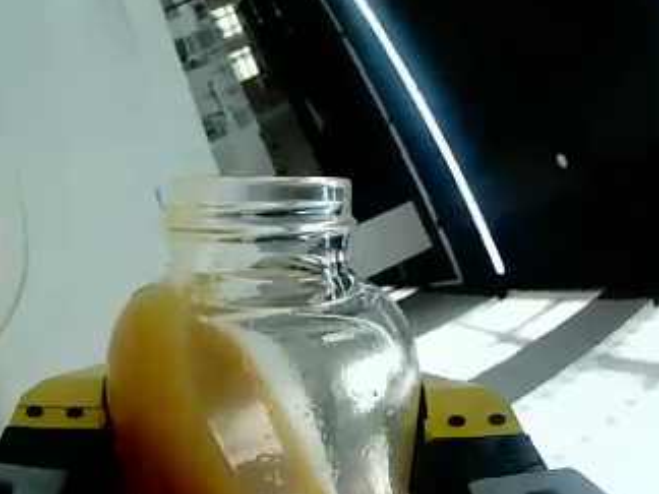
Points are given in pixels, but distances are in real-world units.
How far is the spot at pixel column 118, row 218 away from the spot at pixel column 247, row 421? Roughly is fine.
9 inches.
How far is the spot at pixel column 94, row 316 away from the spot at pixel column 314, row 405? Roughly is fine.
6 inches.
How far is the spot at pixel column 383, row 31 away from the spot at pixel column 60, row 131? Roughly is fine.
167 inches.
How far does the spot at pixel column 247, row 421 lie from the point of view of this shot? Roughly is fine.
3 inches.
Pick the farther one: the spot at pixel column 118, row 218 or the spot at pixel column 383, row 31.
The spot at pixel column 383, row 31.
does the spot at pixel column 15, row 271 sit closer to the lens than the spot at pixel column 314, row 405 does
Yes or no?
No.
